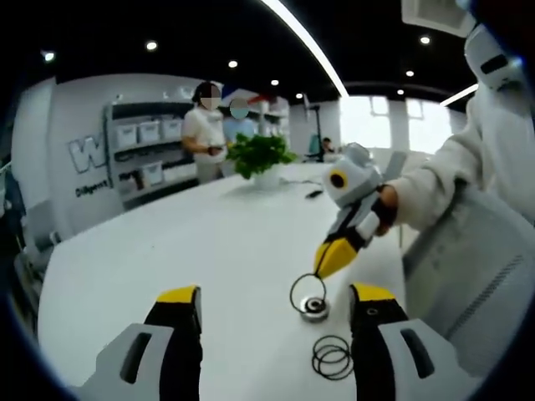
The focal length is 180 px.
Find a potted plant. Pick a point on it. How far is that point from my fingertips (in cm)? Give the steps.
Where the fingertips would meet: at (277, 288), depth ≈ 11.6 cm
Potted plant: at (257, 156), depth ≈ 83.0 cm
Ahead = object depth − fingertip depth = 83.0 − 11.6 = 71.4 cm
Right of the fingertips ≈ -7.7 cm
Down from the fingertips ≈ -29.3 cm
Distance = √(ahead² + right² + down²) = √(71.4² + (-7.7)² + (-29.3)²) = 77.6 cm
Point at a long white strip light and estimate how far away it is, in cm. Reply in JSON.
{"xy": [333, 75], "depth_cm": 291.3}
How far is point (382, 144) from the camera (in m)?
4.132
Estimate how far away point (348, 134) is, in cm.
458.8
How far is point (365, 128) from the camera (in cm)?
427.0
